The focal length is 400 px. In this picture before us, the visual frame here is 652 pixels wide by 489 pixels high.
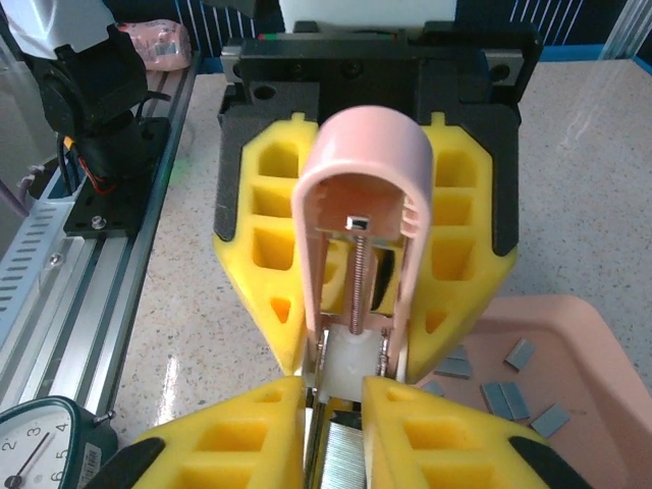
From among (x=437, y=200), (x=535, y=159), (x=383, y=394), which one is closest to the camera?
(x=383, y=394)

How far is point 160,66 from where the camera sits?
58.8 centimetres

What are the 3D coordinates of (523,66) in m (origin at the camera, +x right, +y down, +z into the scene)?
(0.060, -0.056, 0.122)

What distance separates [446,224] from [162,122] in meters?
0.49

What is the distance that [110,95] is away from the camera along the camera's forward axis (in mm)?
349

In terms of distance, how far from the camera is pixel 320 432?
0.324 feet

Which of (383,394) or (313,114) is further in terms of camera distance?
(313,114)

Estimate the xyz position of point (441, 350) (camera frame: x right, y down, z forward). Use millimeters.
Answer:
(27, 24, 95)

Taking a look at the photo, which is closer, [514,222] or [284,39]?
[514,222]

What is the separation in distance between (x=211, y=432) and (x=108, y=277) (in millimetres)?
340

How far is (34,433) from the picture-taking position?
23.3cm

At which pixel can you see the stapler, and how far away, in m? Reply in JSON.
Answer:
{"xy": [362, 153], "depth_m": 0.057}

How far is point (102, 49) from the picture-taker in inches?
13.06

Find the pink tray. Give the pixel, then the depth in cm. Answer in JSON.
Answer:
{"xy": [581, 337], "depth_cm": 30.1}

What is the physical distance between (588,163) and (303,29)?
1.551 feet

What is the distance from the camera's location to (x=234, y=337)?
321 millimetres

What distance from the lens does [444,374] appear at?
297 mm

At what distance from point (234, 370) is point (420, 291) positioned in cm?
24.1

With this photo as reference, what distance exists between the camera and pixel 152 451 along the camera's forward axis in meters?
0.06
